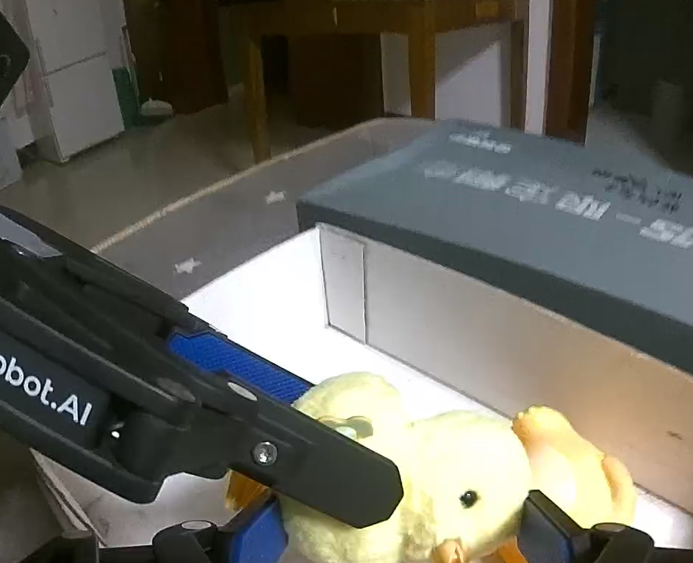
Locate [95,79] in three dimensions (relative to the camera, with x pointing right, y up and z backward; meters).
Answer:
(-1.570, 1.305, -3.000)

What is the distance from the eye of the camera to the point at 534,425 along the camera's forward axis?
0.177 metres

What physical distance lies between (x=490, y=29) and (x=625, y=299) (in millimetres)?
2051

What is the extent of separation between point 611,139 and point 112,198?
8.077ft

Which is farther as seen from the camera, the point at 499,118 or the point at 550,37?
the point at 499,118

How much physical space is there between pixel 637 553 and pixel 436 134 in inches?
13.80

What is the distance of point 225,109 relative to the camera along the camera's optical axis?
3389mm

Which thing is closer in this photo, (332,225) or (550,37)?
(332,225)

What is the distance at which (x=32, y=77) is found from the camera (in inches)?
108.44

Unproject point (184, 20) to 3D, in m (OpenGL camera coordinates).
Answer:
(-1.080, 1.729, -3.186)

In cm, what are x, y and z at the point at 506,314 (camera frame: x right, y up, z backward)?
(6.6, -1.3, -21.9)

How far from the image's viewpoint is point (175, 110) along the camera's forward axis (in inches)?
137.28

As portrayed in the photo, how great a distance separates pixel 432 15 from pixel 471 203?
126.9 centimetres

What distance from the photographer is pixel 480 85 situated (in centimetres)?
210.9

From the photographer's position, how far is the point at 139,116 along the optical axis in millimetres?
3452

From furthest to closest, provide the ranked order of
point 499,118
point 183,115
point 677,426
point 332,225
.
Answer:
point 183,115 > point 499,118 > point 332,225 > point 677,426

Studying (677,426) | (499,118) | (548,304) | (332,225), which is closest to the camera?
(677,426)

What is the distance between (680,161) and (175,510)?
9.053ft

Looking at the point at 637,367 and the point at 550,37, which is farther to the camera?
the point at 550,37

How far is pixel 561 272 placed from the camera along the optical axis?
0.738 ft

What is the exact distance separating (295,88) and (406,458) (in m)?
2.872

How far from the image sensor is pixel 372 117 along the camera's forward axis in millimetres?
2551

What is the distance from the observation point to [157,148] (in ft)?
9.529
